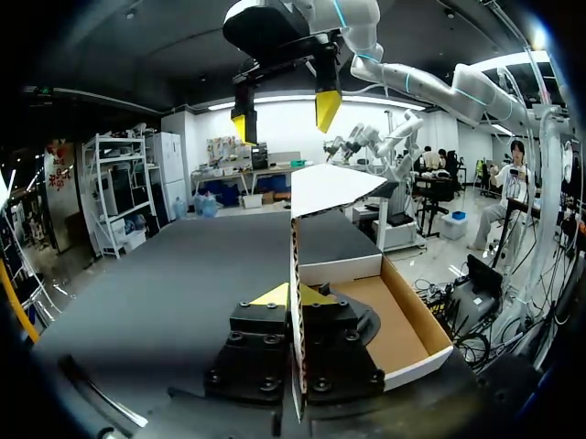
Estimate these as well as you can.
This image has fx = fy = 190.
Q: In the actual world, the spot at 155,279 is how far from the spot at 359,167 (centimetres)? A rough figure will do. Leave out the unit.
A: 414
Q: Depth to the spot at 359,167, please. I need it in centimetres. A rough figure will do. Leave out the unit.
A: 391
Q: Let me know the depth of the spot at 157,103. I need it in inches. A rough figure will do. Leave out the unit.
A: 126
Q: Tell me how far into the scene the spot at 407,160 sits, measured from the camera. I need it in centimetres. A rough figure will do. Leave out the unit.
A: 156
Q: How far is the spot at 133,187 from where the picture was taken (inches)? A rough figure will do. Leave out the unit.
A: 101
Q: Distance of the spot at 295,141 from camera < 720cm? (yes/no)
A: Yes
